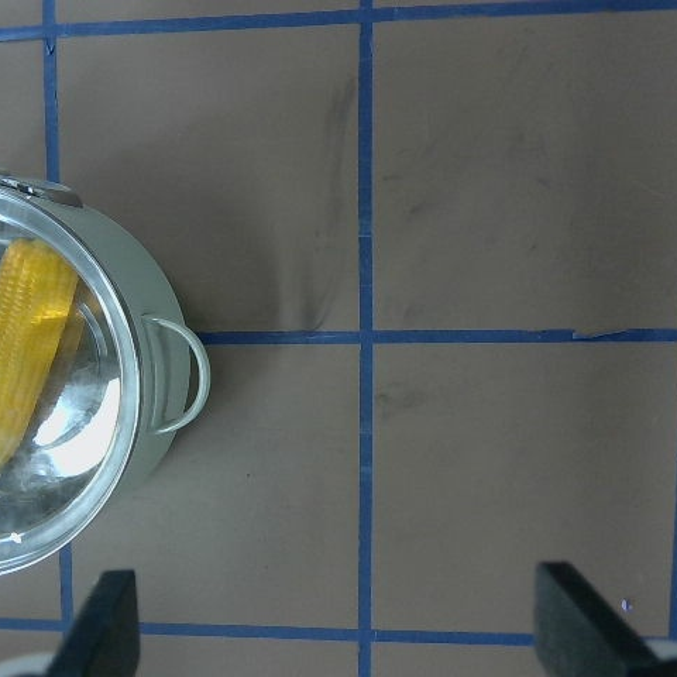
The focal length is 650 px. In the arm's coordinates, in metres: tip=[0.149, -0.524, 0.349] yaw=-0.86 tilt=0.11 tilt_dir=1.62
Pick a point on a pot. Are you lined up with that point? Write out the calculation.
Pot: at (155, 411)
Spot straight below the gripper: (340, 402)
Error right in the picture ≈ -0.112 m
Error up in the picture ≈ 0.011 m
Picture right, in the arm's axes = (cos(yaw), sin(yaw)) = (cos(-0.86), sin(-0.86)) = (0.652, -0.758)
Picture up, in the arm's axes = (-sin(yaw), cos(yaw)) = (0.758, 0.652)
Move = error right × picture right + error up × picture up = -0.112 × (0.652, -0.758) + 0.011 × (0.758, 0.652) = (-0.065, 0.092) m
Target = tip + move = (0.149, -0.524) + (-0.065, 0.092) = (0.084, -0.432) m
Length of the move = √((-0.065)² + 0.092²) = 0.113 m
Lined up (within 0.02 m)? 0.113 ≥ 0.02, so no
